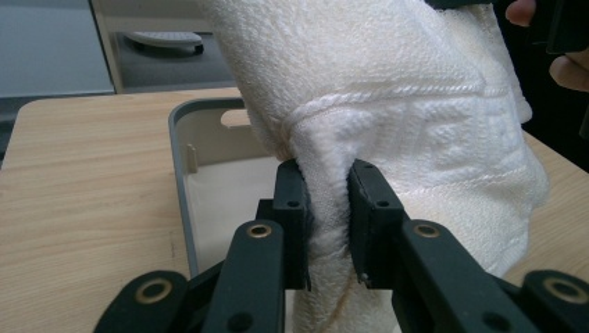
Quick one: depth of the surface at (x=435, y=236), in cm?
around 6.7 cm
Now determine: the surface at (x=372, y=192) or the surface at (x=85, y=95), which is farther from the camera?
the surface at (x=85, y=95)
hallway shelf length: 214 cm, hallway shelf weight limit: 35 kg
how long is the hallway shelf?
214 cm
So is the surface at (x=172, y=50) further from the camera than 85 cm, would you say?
yes
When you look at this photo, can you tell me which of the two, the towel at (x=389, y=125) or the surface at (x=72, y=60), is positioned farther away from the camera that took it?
the surface at (x=72, y=60)
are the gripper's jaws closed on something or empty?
they're closed on some fabric.
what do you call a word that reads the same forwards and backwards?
a palindrome
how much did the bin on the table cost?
i can't tell its price from a photo.
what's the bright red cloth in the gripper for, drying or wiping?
the cloth is white, not red
